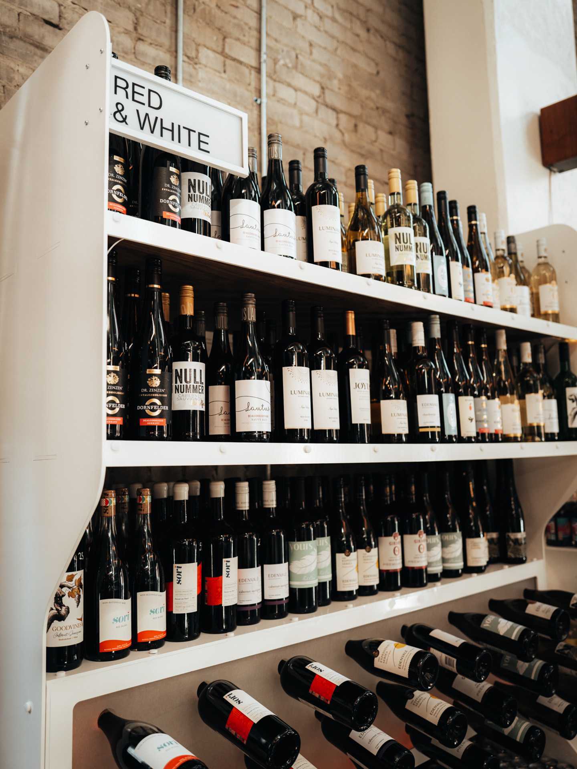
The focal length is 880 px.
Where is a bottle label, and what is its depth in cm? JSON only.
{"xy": [67, 611], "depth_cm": 132.4}
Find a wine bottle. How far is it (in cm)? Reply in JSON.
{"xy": [115, 361], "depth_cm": 138.8}
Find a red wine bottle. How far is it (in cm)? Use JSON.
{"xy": [328, 692], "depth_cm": 147.4}
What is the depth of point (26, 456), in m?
1.368
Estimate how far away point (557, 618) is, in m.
1.904
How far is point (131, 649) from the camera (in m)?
1.391
